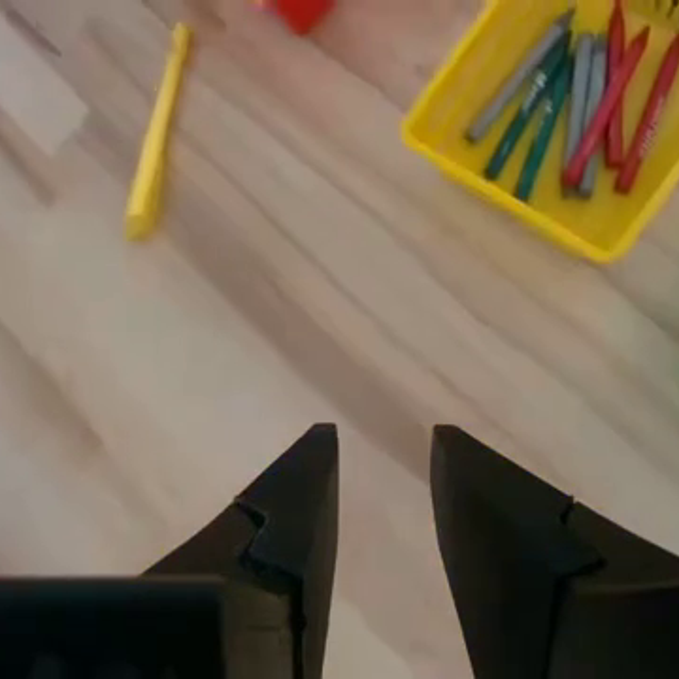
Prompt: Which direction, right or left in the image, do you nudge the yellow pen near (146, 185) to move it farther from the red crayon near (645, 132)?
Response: left

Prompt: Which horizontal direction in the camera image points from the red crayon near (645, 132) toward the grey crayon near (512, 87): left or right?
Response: left

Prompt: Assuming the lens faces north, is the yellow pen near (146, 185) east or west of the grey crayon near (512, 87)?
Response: west

